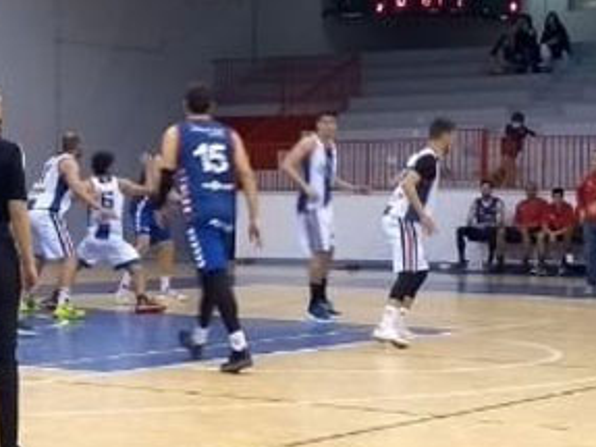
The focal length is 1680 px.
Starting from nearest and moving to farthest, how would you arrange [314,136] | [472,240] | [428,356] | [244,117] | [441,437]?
[441,437]
[428,356]
[314,136]
[472,240]
[244,117]

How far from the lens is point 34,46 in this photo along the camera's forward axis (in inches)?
1319

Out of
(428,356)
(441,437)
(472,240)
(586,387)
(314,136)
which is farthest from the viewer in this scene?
(472,240)

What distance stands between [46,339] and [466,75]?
22321 mm

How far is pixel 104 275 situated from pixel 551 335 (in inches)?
525

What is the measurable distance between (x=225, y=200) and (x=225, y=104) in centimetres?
2498

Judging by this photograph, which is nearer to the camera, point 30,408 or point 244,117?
point 30,408

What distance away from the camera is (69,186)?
16.4 meters

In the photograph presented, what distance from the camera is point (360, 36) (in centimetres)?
3921

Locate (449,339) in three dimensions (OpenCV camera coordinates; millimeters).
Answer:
(1344, 1031, 14847)

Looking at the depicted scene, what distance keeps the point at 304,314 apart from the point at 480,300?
3.49 m

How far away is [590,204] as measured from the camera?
83.0 ft

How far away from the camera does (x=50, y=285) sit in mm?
18967

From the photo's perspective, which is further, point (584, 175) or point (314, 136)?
point (584, 175)

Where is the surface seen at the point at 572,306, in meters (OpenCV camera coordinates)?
(3.20, 0.97, 19.48)

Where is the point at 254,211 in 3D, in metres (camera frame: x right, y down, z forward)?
(-0.31, -0.09, 12.18)

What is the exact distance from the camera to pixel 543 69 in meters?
35.2

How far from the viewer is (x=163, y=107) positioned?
1438 inches

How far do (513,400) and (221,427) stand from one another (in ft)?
7.03

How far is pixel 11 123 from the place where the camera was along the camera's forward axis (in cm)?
3277

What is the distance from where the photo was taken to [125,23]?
35.5 metres

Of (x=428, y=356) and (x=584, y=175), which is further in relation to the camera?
(x=584, y=175)

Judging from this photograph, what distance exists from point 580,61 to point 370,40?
18.9ft
